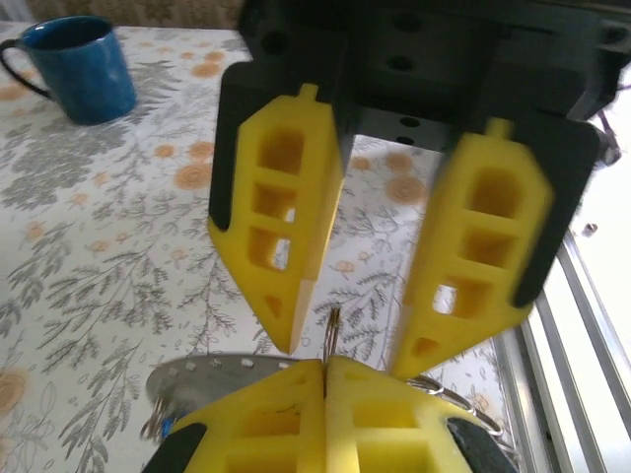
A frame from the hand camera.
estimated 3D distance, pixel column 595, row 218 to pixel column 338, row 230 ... 228 mm
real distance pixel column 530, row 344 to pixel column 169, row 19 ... 713 mm
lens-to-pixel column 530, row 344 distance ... 261 mm
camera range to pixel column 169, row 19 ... 648 mm
